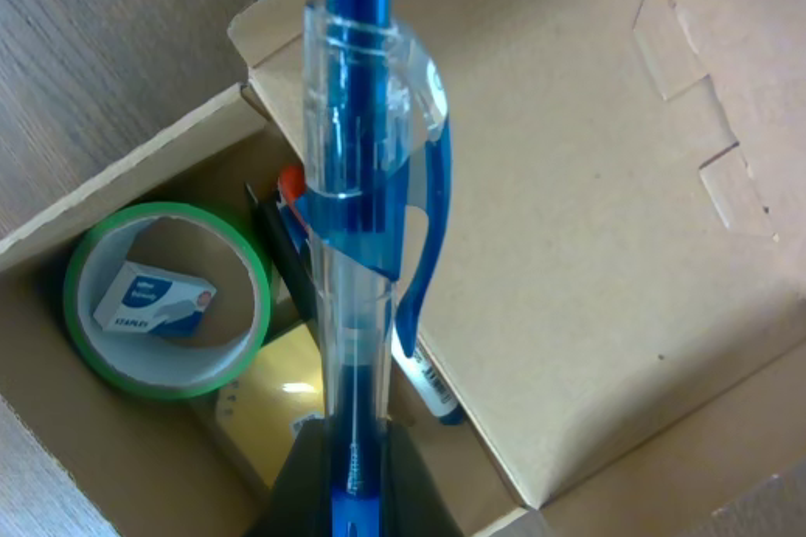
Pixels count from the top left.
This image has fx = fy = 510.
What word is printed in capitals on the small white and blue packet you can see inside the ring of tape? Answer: The packet has the word "STAPLES" printed on it.
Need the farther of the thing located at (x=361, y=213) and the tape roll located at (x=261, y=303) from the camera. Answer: tape roll
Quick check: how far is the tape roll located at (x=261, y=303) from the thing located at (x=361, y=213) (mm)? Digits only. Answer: 159
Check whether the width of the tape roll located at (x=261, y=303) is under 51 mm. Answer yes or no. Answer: No.
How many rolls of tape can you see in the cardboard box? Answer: Just one.
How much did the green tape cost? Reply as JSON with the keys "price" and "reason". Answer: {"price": null, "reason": "I can't tell what the tape cost from this photo."}
